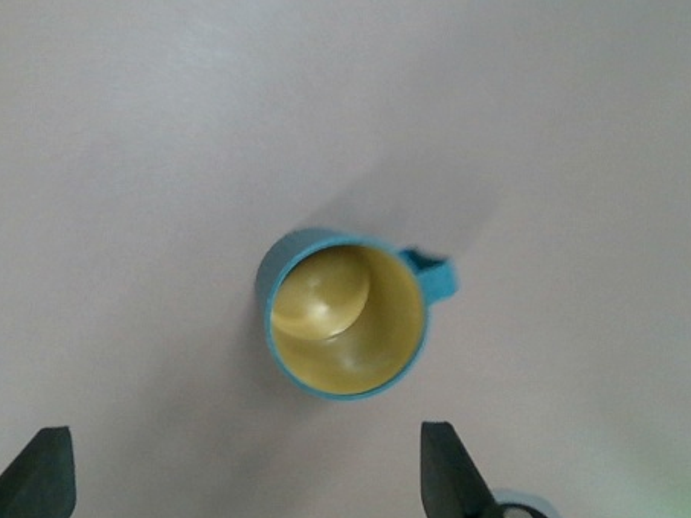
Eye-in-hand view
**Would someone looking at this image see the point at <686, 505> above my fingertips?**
no

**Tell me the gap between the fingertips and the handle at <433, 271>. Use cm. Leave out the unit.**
21.7

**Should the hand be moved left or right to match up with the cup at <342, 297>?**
right

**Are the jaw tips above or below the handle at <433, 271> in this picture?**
below

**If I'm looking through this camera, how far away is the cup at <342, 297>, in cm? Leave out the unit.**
37.9

